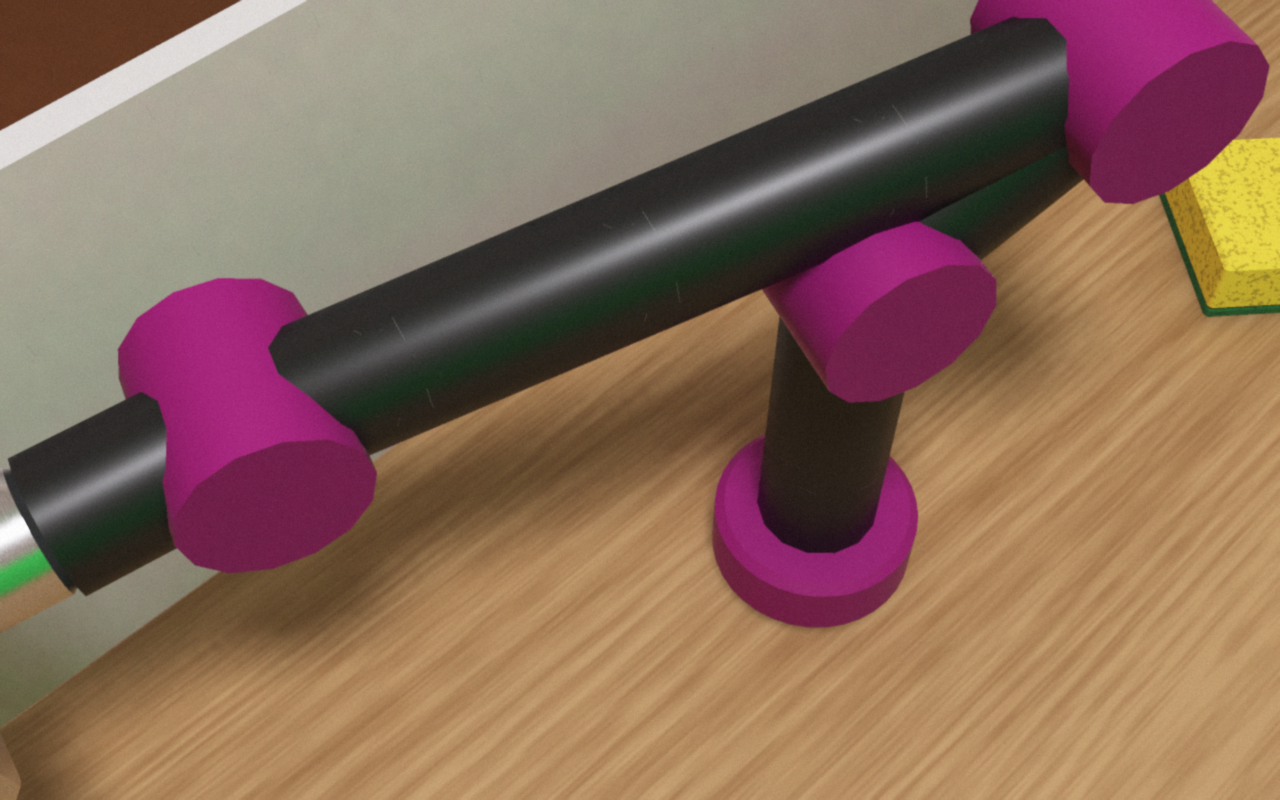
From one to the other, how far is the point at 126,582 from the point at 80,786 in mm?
253

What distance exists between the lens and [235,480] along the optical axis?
19.27 inches

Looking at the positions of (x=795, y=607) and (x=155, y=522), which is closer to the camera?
(x=155, y=522)

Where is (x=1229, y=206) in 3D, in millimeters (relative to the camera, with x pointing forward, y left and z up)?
(785, -293, 96)

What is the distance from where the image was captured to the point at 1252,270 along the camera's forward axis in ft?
2.51

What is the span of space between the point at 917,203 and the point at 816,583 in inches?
7.99

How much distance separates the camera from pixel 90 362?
756 mm

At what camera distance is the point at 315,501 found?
516 millimetres

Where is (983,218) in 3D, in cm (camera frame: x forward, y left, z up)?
(52.6, -11.4, 6.0)

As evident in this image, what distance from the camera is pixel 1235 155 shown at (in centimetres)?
80.7

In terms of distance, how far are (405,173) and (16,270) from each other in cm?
22.0

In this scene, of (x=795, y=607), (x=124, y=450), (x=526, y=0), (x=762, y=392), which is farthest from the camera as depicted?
(x=526, y=0)

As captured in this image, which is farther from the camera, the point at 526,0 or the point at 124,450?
the point at 526,0

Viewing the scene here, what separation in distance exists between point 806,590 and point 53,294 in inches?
14.22

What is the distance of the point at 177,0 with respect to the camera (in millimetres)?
1903

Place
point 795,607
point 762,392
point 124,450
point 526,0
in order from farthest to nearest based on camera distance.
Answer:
point 526,0 → point 762,392 → point 795,607 → point 124,450

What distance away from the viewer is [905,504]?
0.68 metres

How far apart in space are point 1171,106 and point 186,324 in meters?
0.32

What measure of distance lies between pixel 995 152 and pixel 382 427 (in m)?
0.22

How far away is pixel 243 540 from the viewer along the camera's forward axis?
51.5 cm

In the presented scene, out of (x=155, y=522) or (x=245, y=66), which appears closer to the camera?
(x=155, y=522)

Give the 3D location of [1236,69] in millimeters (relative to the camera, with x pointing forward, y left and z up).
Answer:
(501, -189, 105)

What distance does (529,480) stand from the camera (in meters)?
0.73
